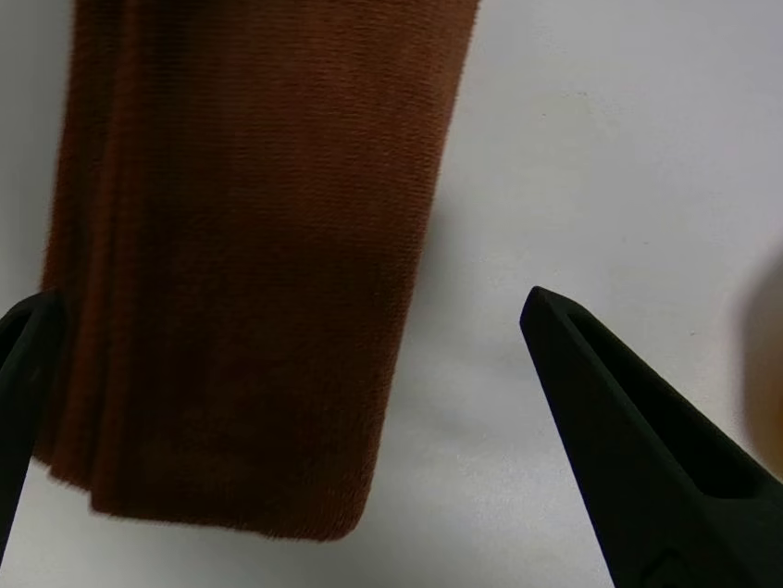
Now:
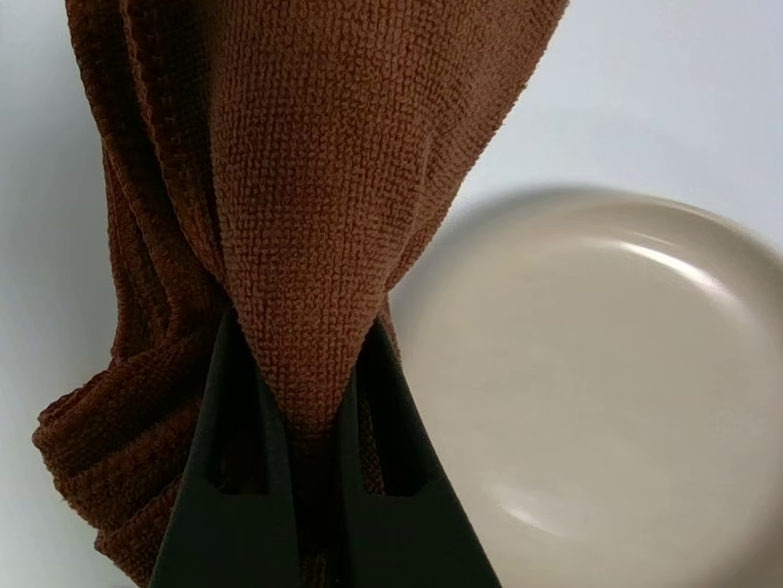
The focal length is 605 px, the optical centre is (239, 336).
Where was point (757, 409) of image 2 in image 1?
out of view
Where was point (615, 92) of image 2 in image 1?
out of view
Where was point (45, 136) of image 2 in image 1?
out of view
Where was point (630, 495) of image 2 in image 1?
out of view
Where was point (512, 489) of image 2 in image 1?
out of view
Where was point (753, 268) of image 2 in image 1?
out of view
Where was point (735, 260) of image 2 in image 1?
out of view
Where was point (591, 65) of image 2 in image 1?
out of view
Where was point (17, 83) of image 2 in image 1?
out of view
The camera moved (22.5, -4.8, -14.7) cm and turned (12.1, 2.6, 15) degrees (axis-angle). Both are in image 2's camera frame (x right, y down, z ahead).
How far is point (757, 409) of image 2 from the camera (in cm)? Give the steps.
In image 1: out of view, so can't triangulate
Estimated depth ≈ 29.6 cm
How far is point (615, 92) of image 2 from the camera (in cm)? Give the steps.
In image 1: out of view, so can't triangulate
Estimated depth ≈ 32.8 cm
